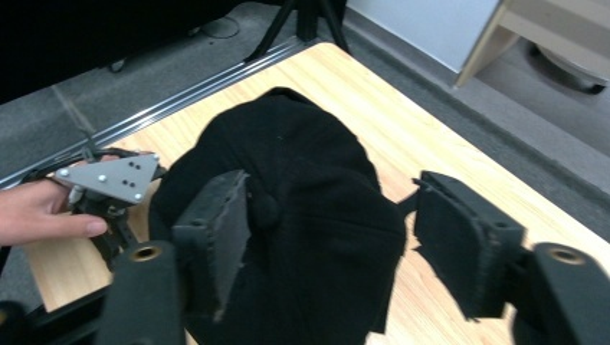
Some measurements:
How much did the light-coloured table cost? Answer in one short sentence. I can't tell the table's price from the photo.
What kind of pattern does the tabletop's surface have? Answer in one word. Woodgrain
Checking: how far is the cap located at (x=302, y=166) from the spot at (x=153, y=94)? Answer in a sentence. The distance of the cap located at (x=302, y=166) from the spot at (x=153, y=94) is about 144.4 cm.
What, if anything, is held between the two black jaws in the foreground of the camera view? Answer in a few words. Nothing; the jaws are open.
